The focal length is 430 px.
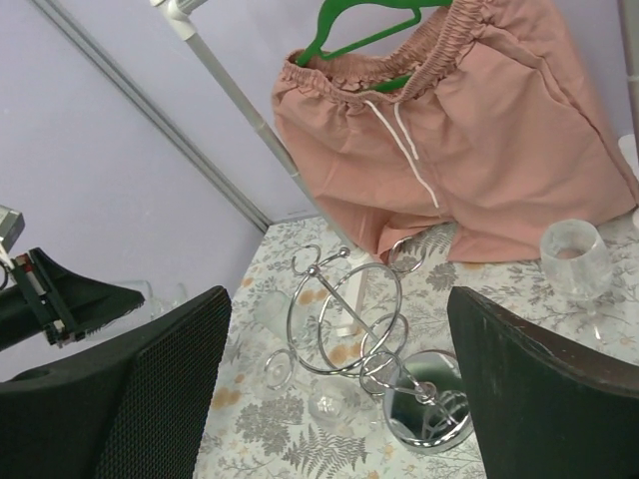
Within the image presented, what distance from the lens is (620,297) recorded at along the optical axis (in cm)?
55.1

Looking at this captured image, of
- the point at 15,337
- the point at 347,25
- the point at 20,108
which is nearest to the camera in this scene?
the point at 15,337

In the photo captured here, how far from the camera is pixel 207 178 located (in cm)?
111.5

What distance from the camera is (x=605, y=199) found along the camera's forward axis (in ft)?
1.712

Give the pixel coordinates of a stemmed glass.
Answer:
(575,257)

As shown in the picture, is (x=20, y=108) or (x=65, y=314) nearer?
(x=65, y=314)

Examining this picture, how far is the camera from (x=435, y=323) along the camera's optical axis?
0.693 m

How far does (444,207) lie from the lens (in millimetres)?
722

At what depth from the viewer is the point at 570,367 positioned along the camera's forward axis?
0.255ft

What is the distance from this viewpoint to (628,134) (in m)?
0.630

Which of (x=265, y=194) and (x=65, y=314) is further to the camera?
(x=265, y=194)

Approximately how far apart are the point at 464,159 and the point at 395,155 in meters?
0.108

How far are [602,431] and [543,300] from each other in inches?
24.57

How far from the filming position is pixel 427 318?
70.9cm

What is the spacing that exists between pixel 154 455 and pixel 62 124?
94.4cm

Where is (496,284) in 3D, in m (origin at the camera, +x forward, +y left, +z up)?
(0.674, -0.284, -0.073)

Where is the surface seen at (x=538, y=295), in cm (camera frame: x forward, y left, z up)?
(62.1, -32.5, -8.4)

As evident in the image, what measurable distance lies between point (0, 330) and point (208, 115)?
650mm
